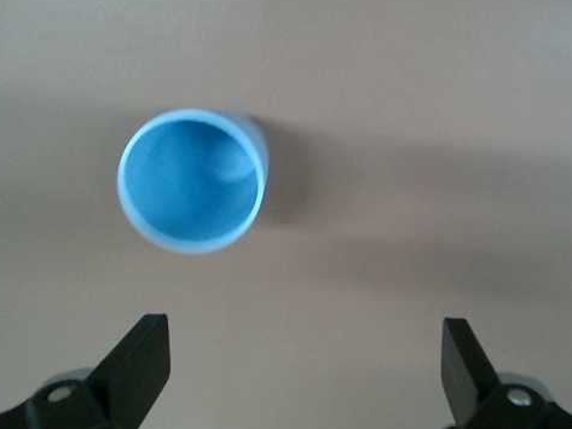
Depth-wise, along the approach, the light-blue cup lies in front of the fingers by 19 centimeters.
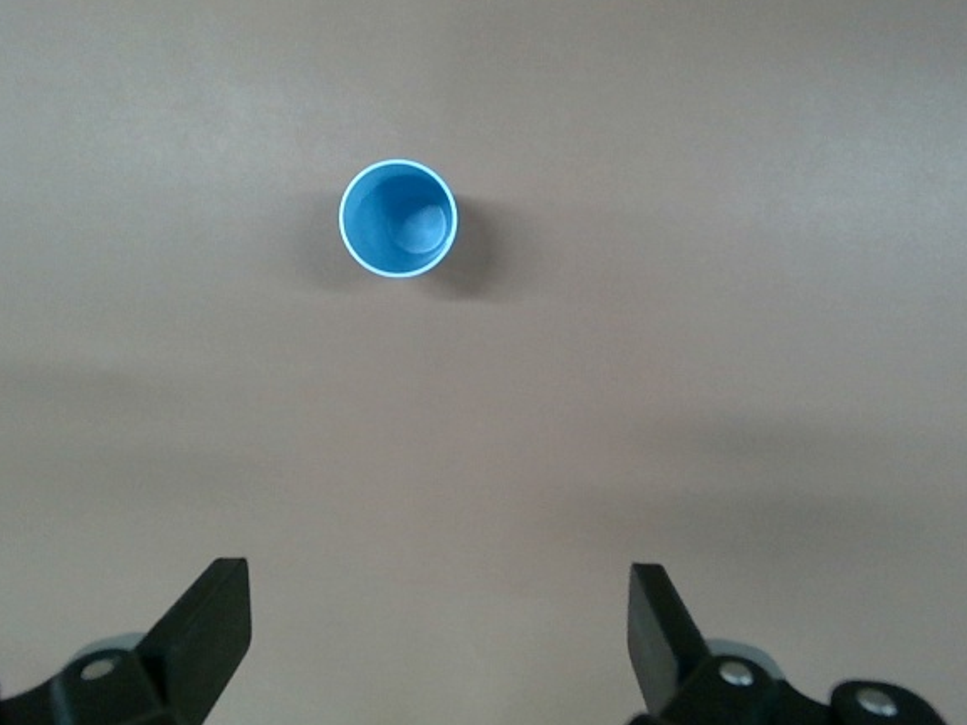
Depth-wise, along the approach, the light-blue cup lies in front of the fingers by 39 centimeters.
